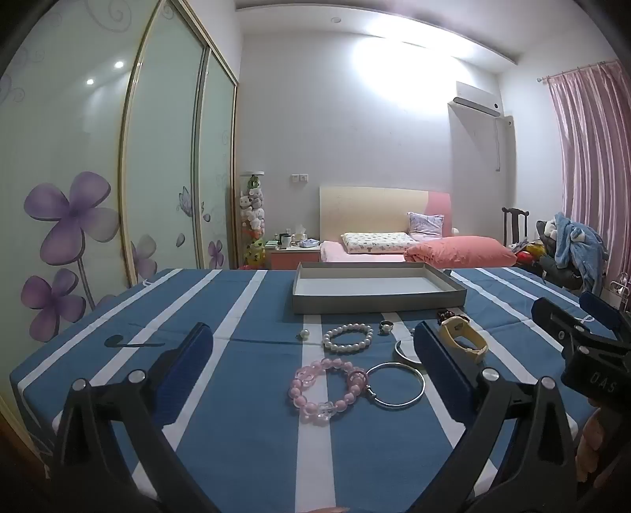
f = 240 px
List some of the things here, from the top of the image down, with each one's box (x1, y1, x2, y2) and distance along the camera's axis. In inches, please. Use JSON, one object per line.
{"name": "white air conditioner", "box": [453, 81, 502, 117], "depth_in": 78.2}
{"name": "dark wooden chair", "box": [502, 207, 529, 247], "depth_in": 79.8}
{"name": "white patterned pillow", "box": [408, 212, 444, 238], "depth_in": 90.5}
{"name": "white patterned pillow", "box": [342, 232, 417, 254], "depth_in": 81.2}
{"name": "pink blanket", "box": [404, 236, 516, 269], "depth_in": 50.9}
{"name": "pink blanket", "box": [320, 241, 405, 262], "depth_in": 81.5}
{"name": "gray rectangular tray", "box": [293, 262, 467, 314], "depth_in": 20.3}
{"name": "yellow wristwatch", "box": [438, 316, 488, 363], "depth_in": 11.3}
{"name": "silver ring", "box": [379, 320, 394, 335], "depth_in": 13.2}
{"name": "white pearl bracelet", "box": [323, 324, 373, 353], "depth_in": 12.0}
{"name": "pink bead bracelet", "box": [288, 358, 368, 420], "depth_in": 9.6}

